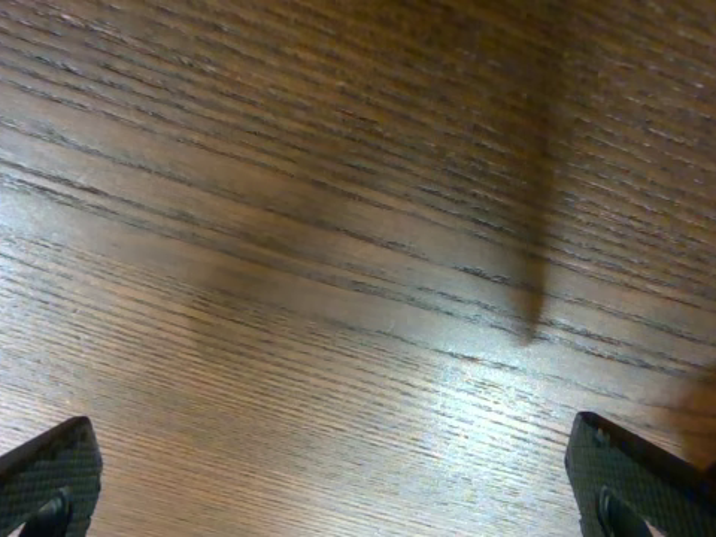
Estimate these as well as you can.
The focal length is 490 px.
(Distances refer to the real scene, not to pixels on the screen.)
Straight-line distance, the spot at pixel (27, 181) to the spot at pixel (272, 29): 5.5 centimeters.
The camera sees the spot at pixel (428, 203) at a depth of 9.1 centimeters.
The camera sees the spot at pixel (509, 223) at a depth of 9.3 centimeters.
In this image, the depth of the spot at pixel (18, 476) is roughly 6.9 centimeters.
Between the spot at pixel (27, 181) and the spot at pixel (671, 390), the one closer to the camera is the spot at pixel (27, 181).
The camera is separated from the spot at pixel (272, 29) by 7.6 centimeters.
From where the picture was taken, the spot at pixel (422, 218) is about 9.2 centimeters away.
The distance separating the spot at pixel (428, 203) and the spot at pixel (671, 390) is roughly 7.5 centimeters.
